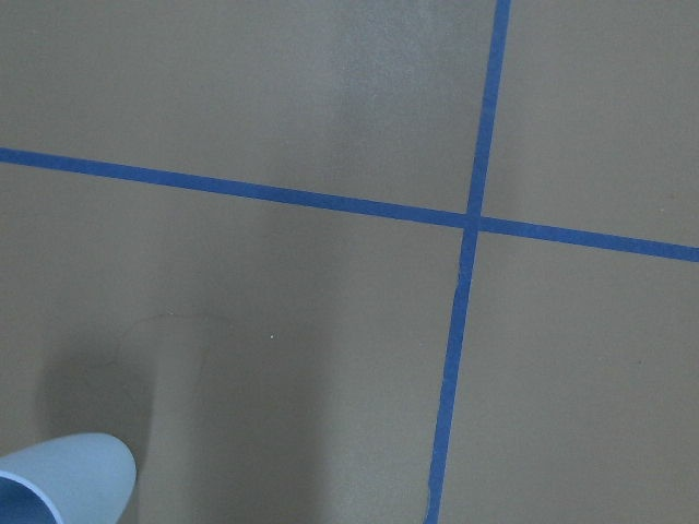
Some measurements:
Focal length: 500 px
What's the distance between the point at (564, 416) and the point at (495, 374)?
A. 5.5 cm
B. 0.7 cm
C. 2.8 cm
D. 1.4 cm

A

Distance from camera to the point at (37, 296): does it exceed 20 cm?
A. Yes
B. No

A

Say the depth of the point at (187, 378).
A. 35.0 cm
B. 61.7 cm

A

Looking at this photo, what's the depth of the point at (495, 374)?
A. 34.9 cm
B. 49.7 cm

A

